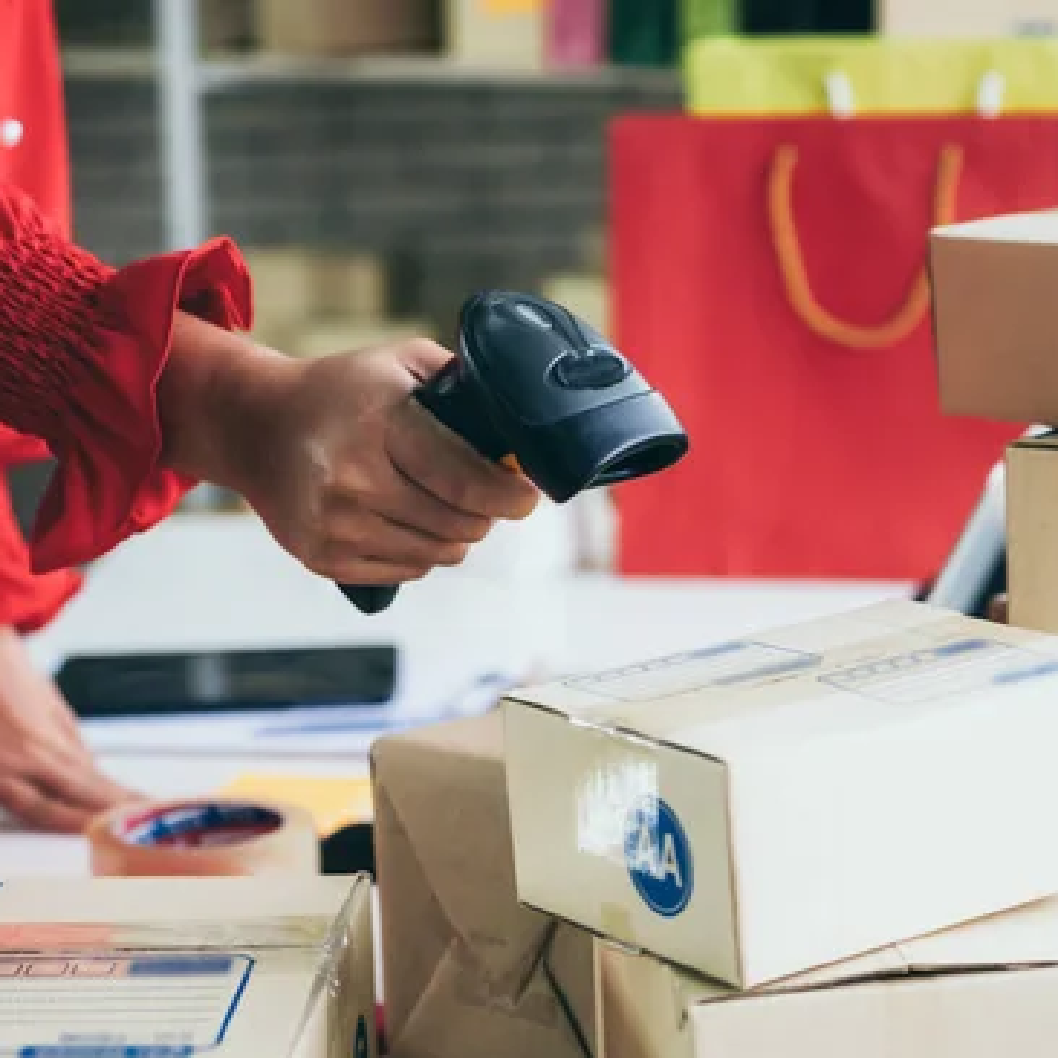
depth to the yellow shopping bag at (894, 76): 2.262 meters.
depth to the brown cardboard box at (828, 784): 1.277 meters.
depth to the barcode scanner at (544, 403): 1.346 meters.
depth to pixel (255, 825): 1.550 meters.
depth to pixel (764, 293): 2.264 meters.
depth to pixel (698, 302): 2.269 meters.
